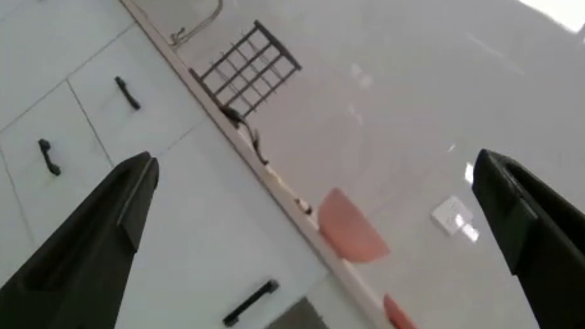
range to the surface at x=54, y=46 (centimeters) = 102
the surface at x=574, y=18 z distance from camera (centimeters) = 132
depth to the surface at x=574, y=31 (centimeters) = 131
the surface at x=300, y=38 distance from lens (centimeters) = 163
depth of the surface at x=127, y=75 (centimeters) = 98
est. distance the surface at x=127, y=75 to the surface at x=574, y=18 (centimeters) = 136
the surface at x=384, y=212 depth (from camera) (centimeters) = 127
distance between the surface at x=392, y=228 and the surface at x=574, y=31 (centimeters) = 86
